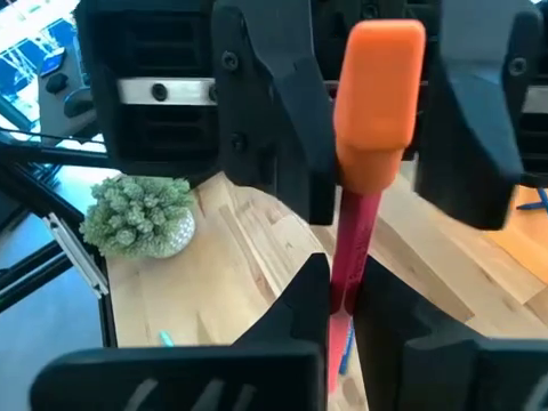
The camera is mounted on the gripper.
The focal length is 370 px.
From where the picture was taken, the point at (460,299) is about 390 mm away.
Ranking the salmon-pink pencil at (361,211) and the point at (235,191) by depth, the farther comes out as the point at (235,191).
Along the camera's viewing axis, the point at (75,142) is 614 mm out.
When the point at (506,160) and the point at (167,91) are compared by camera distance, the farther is the point at (167,91).
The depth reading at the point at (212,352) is 36 mm.
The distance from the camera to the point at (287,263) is 514 mm.
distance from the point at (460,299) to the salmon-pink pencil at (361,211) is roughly 380 mm
